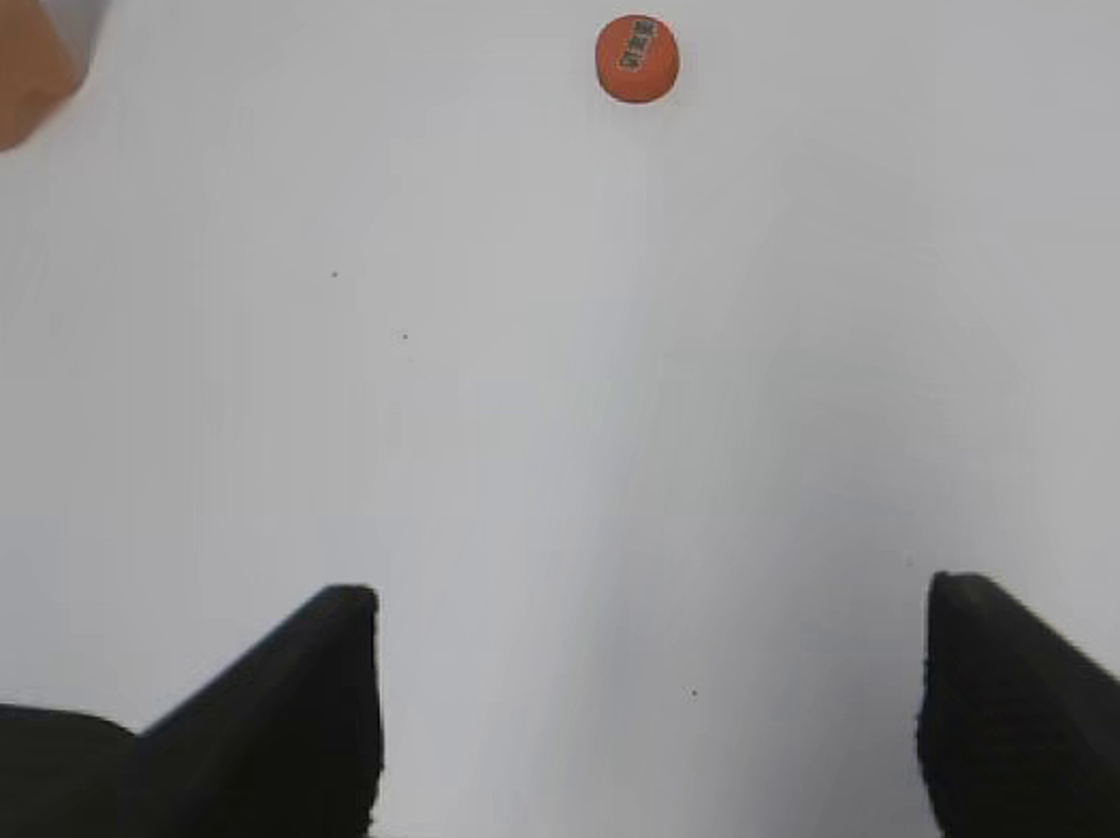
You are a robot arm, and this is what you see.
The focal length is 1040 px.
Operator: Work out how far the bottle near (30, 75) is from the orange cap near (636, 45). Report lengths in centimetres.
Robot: 19.9 cm.
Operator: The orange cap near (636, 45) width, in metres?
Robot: 0.027 m.
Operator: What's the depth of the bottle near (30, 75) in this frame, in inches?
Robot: 13.6 in.
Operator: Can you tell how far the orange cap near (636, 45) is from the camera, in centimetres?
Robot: 35.1 cm.
